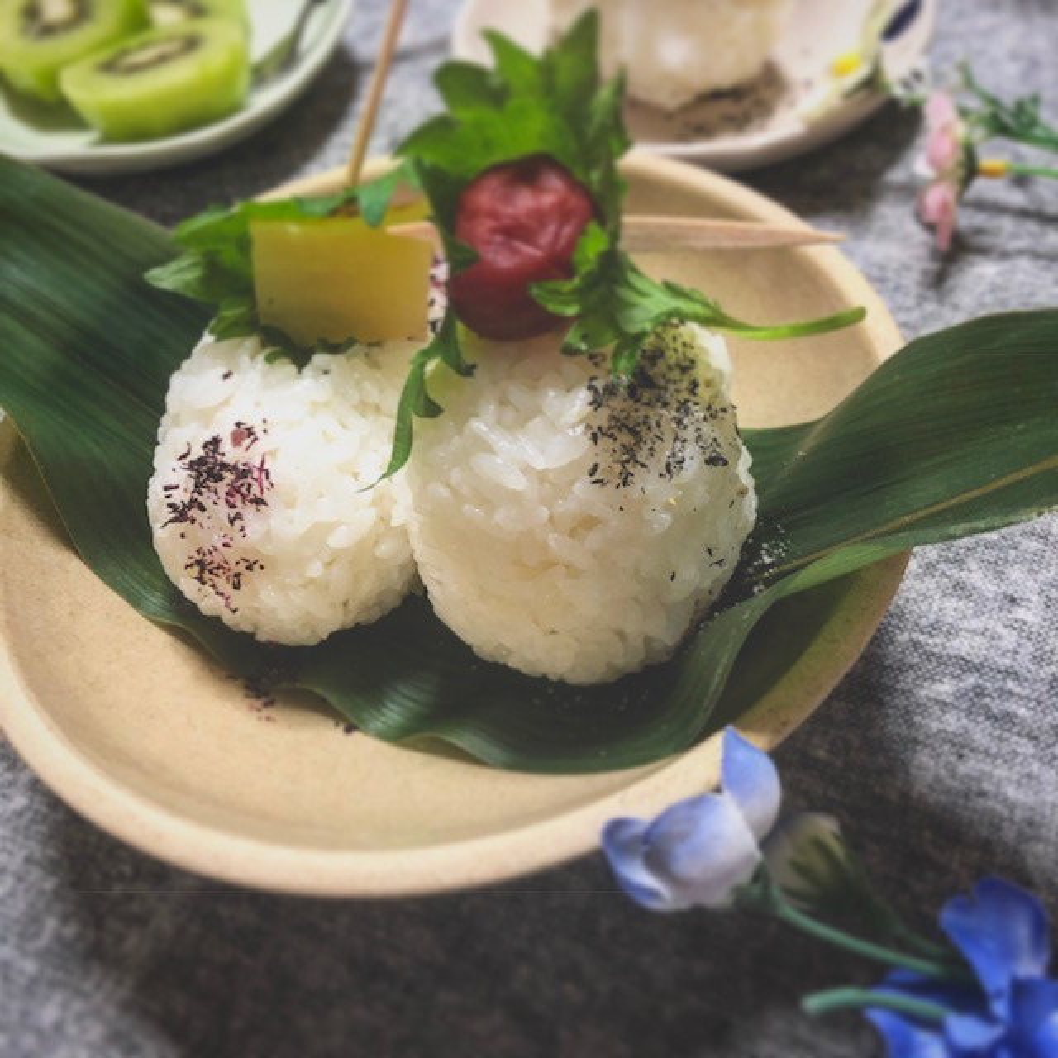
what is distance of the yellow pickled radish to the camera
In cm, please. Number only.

29.3

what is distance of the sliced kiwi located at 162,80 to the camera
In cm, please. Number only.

42.3

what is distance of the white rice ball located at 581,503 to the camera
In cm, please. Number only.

27.3

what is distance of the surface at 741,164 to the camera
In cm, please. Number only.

40.1

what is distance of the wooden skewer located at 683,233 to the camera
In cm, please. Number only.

29.1

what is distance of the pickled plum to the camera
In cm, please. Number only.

26.5

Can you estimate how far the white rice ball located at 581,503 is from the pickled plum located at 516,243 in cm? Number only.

3.6

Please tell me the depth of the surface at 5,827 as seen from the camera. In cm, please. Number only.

29.2

